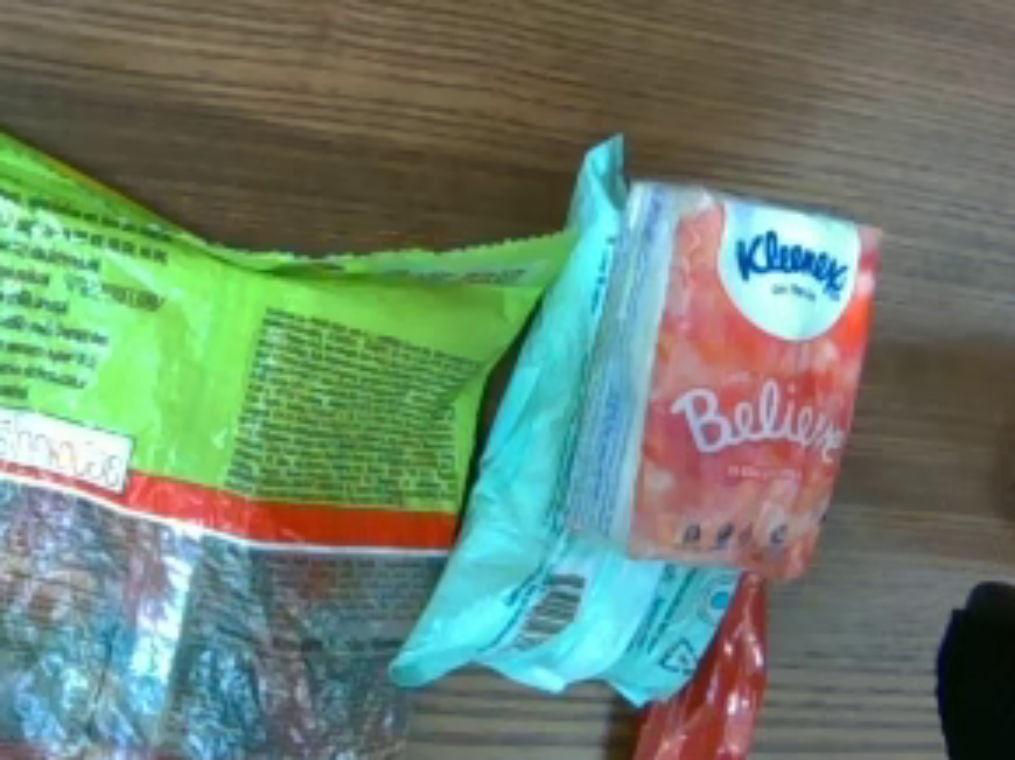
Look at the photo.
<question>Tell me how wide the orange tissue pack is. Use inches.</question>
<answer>about 2.1in</answer>
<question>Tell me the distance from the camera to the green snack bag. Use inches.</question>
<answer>about 9.2in</answer>
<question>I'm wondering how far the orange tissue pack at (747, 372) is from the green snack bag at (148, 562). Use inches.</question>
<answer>about 4.9in</answer>
